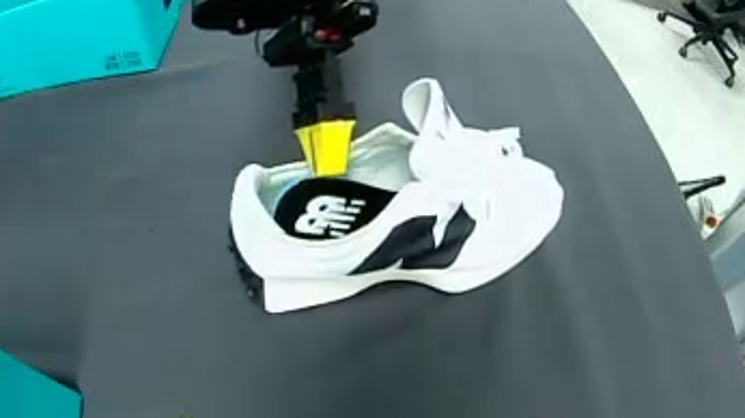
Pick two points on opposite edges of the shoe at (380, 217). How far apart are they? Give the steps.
Physical size ≈ 25.7 cm
Edge pixels: (246, 286), (519, 147)
Size in the image = √((519 − 246)² + (286 − 147)²) = 306 px
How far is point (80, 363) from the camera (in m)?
0.324
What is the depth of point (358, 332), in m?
0.361
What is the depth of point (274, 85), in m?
0.495
